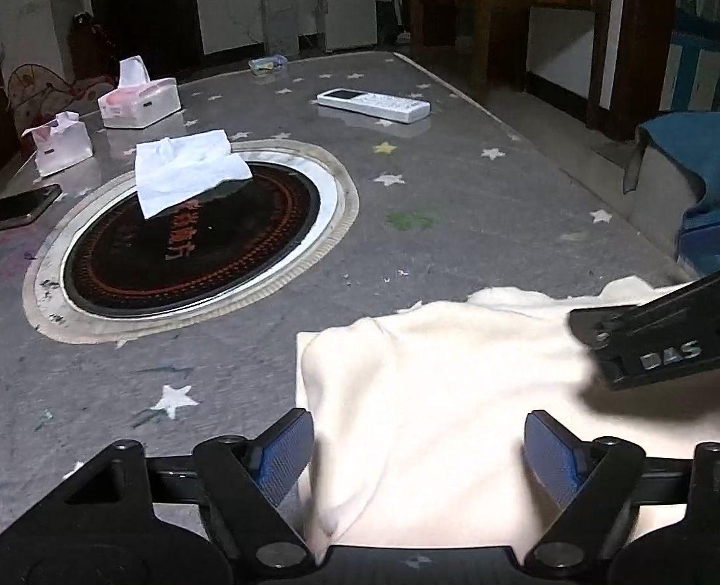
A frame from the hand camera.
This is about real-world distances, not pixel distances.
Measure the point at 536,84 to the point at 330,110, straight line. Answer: 258.7 cm.
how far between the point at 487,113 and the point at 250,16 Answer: 442.4 cm.
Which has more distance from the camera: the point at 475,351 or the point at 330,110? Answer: The point at 330,110.
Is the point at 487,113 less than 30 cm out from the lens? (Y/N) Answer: N.
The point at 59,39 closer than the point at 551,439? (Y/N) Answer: N.
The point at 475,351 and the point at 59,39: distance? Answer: 430.5 cm.
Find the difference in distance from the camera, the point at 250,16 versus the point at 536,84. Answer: 135.2 cm.
